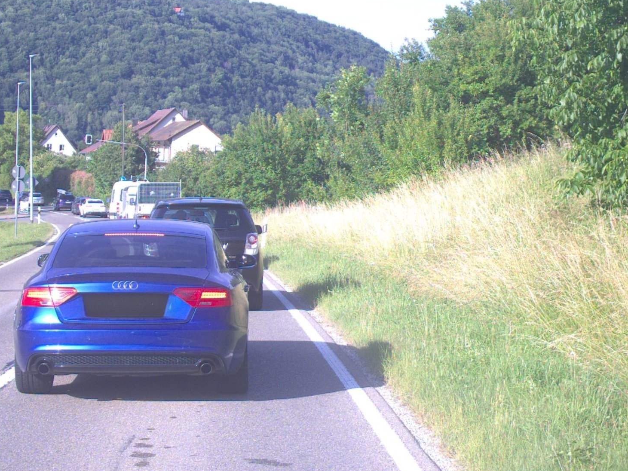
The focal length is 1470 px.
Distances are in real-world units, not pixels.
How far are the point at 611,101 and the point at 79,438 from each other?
591 inches

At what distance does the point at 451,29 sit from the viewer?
57.9 m

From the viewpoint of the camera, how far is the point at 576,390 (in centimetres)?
1017

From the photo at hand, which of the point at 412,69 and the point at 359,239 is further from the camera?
the point at 412,69

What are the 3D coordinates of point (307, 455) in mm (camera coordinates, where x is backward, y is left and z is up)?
(-8894, 42, -1319)

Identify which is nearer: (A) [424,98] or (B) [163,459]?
(B) [163,459]

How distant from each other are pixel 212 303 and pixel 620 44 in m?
13.4

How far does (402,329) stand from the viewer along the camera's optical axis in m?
16.0

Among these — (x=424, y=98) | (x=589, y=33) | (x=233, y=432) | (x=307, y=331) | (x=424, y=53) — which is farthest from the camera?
(x=424, y=53)

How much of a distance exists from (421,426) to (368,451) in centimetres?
123

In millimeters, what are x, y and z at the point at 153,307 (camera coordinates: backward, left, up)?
(-10788, 1177, -527)

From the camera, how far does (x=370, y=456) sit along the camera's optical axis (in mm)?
9067

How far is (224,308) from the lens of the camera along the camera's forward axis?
1085 centimetres

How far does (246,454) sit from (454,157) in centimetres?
3543

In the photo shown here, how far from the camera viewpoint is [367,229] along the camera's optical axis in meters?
36.2

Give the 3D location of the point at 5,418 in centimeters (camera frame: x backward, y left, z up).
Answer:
(-1038, 218, -128)

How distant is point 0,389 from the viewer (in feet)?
39.4

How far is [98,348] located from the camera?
416 inches

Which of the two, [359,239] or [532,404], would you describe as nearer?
[532,404]

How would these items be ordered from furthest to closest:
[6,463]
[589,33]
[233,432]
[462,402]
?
[589,33], [462,402], [233,432], [6,463]

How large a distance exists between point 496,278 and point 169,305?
8.30 m

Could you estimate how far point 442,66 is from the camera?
5390 cm

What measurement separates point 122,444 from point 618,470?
10.7 ft
